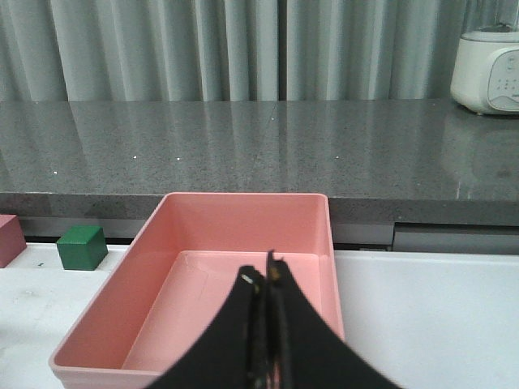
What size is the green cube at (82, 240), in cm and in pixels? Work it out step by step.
Real span ≈ 6.6 cm
Endpoints: (82, 225), (82, 269)
Apparent span = 269 - 225 = 44 px
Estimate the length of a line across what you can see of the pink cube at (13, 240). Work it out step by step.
Real span ≈ 6.9 cm
Endpoints: (13, 215), (13, 258)
Apparent span = 258 - 215 = 43 px
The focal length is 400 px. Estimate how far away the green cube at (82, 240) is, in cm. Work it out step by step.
Depth = focal length · real span / apparent span = 400 · 6.6 / 44 = 60.0 cm
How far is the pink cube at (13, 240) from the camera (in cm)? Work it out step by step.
Depth = focal length · real span / apparent span = 400 · 6.9 / 43 = 64.2 cm
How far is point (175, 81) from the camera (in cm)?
119.6
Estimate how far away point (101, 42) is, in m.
1.229
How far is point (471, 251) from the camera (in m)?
0.616
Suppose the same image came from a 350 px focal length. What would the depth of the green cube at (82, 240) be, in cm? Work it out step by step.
Depth = focal length · real span / apparent span = 350 · 6.6 / 44 = 52.5 cm
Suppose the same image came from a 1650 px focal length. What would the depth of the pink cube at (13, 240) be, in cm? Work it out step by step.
Depth = focal length · real span / apparent span = 1650 · 6.9 / 43 = 264.8 cm
